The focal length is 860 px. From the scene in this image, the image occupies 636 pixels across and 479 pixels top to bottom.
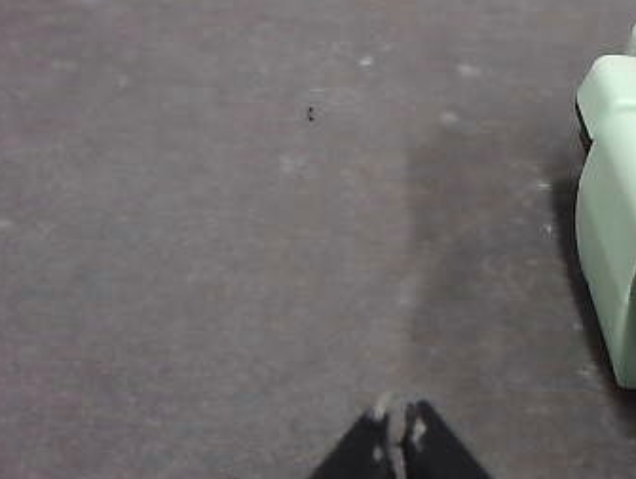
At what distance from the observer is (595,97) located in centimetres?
33.4

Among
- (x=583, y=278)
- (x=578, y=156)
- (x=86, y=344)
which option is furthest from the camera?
(x=578, y=156)

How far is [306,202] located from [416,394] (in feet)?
0.406

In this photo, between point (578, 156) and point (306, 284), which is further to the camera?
point (578, 156)

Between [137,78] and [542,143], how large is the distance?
0.221 metres

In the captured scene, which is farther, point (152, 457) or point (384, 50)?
point (384, 50)

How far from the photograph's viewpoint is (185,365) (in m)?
0.297

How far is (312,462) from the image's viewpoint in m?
0.265

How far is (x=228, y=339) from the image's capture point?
30.9 cm

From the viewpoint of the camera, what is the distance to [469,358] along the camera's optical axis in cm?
30.7

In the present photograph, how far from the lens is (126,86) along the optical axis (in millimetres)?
469

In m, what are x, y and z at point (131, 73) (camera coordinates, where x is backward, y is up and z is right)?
(-0.483, 0.091, -0.101)

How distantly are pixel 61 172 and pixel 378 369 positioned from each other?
0.590ft

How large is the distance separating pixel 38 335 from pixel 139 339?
0.033 meters

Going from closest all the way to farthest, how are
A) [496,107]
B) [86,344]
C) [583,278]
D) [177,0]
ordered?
[86,344] < [583,278] < [496,107] < [177,0]

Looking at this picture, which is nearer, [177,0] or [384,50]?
[384,50]

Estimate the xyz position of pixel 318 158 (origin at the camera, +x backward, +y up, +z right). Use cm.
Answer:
(-42.1, 3.9, 0.0)

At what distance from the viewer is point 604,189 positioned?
0.307m

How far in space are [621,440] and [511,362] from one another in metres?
0.047

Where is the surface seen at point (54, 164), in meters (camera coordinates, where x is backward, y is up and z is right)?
(-0.398, 0.034, -0.117)

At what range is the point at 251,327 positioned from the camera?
1.032ft

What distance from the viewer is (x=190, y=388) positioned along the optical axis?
288 millimetres

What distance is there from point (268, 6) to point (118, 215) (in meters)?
0.270
